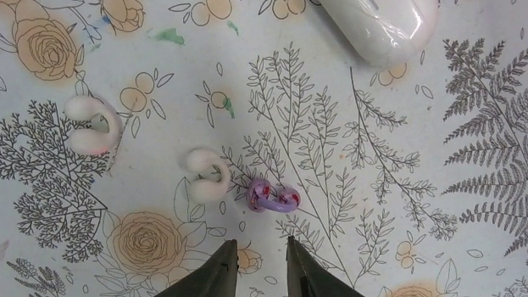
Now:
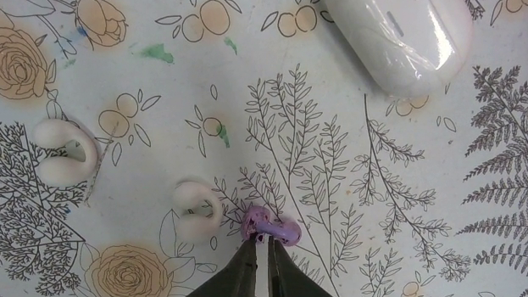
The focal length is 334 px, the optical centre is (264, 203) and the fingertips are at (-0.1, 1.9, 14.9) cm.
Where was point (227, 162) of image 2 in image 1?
[232, 132]
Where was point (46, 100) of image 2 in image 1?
[75, 80]
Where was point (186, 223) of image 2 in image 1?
[198, 188]
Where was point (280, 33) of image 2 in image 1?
[275, 16]
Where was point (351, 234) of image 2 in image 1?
[346, 196]
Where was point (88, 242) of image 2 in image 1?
[110, 209]
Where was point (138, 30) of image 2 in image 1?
[154, 17]
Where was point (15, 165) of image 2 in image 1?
[47, 139]
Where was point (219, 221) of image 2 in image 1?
[227, 187]
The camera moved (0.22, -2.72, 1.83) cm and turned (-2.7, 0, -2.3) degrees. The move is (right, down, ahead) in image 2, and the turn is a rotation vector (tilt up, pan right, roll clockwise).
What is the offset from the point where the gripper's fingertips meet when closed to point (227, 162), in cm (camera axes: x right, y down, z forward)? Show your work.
Same point in image 1: (232, 132)
Lens distortion: small
Without the rotation = (232, 132) rotated by (2.7, 0, 2.3) degrees = (235, 114)
Shift in y = 114 - 162 = -48 px
Pixels from centre = 114 - 203 = -89 px
Depth = (focal length * move down - pixels from centre * move ahead) / shift = (334 * (-2.72) - (-89) * 1.83) / (-48) = (-908.48 - (-162.87)) / (-48) = -745.61 / (-48) = 15.5 cm
Right of the camera = (x - centre x) * depth / focal length = (227 - 264) * 15.5 / 334 = -1.7 cm
Down from the camera = (y - centre y) * depth / focal length = (162 - 203) * 15.5 / 334 = -1.9 cm
From the fingertips = (right, down, depth) - fingertips = (-1.7, -1.9, 15.5) - (-0.1, 1.9, 14.9) = (-1.6, -3.8, 0.6) cm
Between the fingers? no
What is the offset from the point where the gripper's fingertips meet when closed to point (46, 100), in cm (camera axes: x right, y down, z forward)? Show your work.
Same point in image 1: (75, 80)
Lens distortion: small
Without the rotation = (75, 80) rotated by (2.7, 0, 2.3) degrees = (77, 54)
Shift in y = 54 - 100 = -46 px
Pixels from centre = 54 - 203 = -149 px
Depth = (focal length * move down - pixels from centre * move ahead) / shift = (334 * (-2.72) - (-149) * 1.83) / (-46) = (-908.48 - (-272.67)) / (-46) = -635.81 / (-46) = 13.8 cm
Right of the camera: about -9.2 cm
Down from the camera: about -4.3 cm
From the fingertips = (right, down, depth) - fingertips = (-9.2, -4.3, 13.8) - (-0.1, 1.9, 14.9) = (-9.1, -6.2, -1.1) cm
Between the fingers? no
